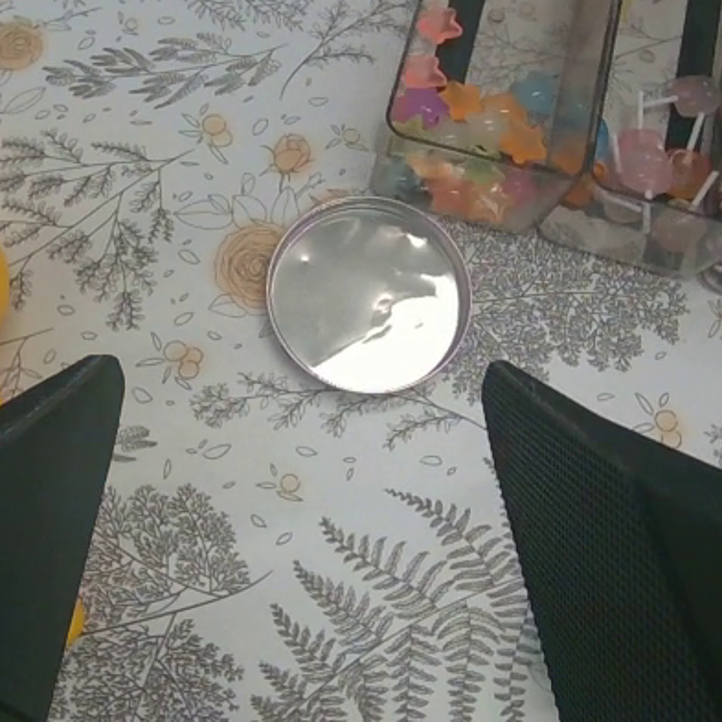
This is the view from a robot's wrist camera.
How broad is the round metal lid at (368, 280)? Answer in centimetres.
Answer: 8.8 centimetres.
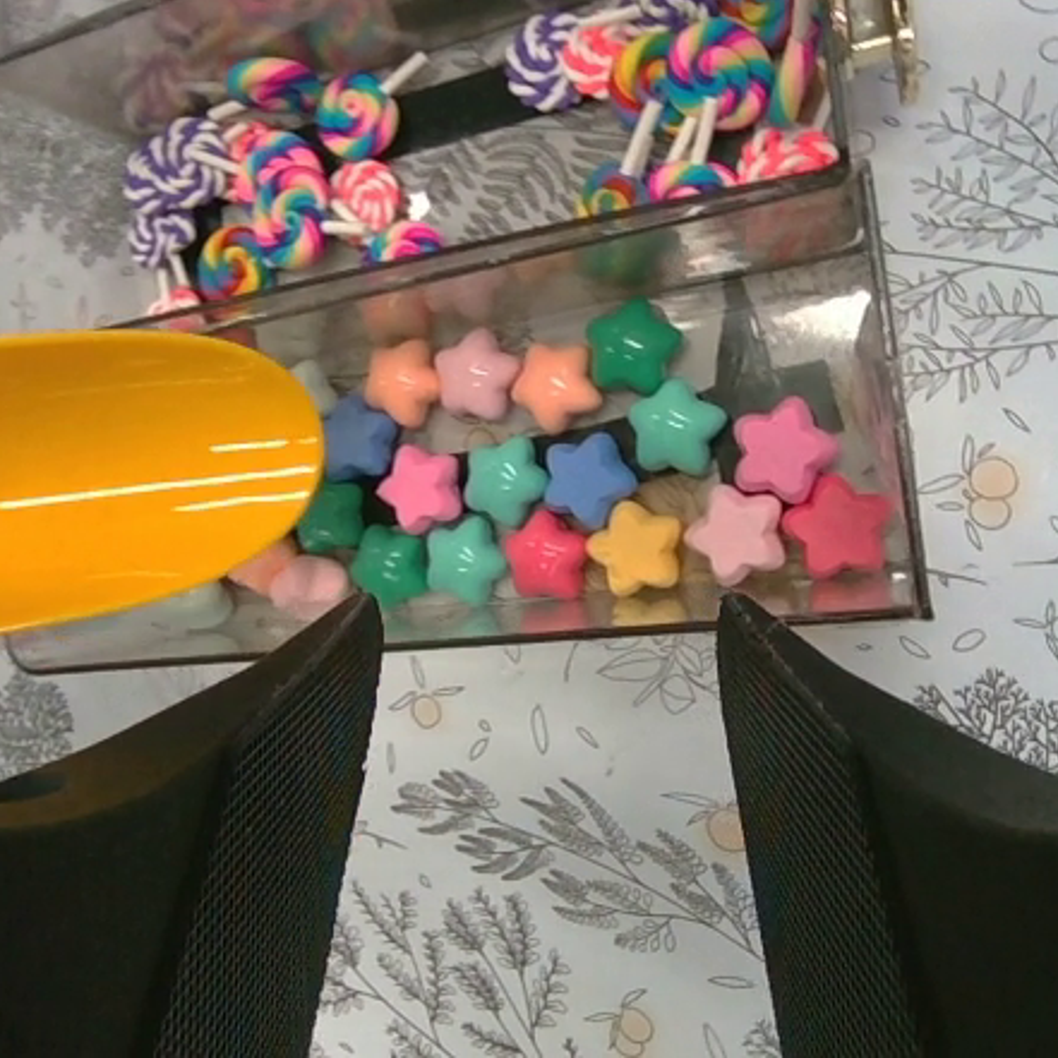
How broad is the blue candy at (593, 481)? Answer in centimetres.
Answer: 2.2 centimetres.
